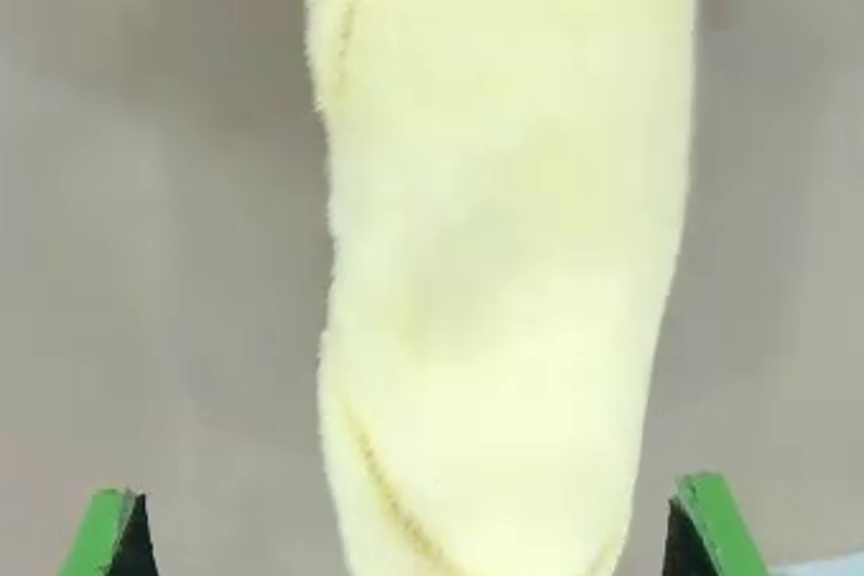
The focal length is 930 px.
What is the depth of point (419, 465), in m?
0.196
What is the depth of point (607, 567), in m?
0.213
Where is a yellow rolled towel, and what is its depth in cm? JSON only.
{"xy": [495, 110], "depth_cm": 16.2}
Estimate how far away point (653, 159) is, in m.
0.168
